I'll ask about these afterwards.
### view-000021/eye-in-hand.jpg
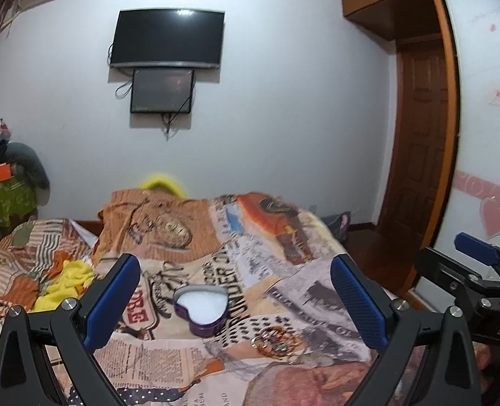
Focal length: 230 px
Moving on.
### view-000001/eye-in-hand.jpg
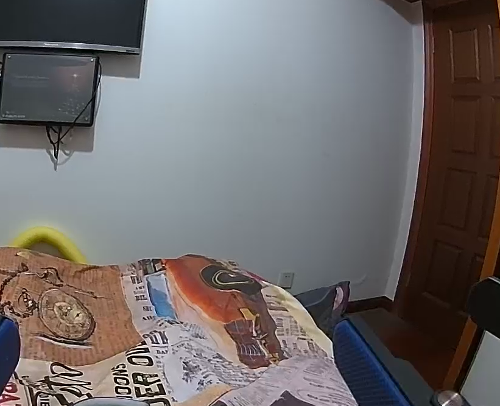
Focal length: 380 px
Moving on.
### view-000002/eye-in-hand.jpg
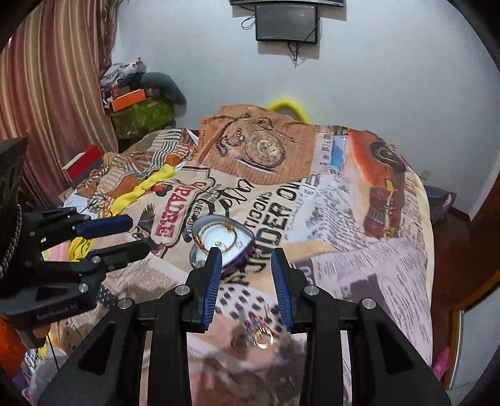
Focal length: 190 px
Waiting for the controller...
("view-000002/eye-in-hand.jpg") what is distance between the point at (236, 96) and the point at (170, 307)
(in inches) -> 60.3 in
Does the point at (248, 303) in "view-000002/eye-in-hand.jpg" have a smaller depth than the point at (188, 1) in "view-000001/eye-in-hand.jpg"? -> yes
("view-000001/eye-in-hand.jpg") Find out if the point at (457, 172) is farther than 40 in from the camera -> yes
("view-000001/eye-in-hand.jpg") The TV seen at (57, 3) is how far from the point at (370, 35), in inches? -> 66.5 in
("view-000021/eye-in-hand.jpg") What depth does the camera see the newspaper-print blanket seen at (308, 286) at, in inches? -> 17.6 in
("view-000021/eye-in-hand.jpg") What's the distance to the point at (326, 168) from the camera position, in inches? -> 72.0 in
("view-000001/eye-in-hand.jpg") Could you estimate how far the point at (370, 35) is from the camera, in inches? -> 78.4 in
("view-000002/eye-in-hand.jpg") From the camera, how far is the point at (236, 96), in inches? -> 51.8 in
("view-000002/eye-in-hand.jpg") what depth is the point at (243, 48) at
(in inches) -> 40.2 in
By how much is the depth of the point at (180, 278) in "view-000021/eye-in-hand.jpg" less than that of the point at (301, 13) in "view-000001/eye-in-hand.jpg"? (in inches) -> 51.0 in
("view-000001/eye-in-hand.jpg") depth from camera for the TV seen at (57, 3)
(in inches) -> 46.8 in
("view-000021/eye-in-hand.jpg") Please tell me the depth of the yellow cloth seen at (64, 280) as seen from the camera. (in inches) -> 15.9 in
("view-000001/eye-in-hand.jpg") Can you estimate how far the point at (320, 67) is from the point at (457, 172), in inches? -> 38.2 in
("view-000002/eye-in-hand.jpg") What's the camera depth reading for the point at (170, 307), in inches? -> 2.6 in
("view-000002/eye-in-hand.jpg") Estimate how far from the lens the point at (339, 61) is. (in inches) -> 33.6 in
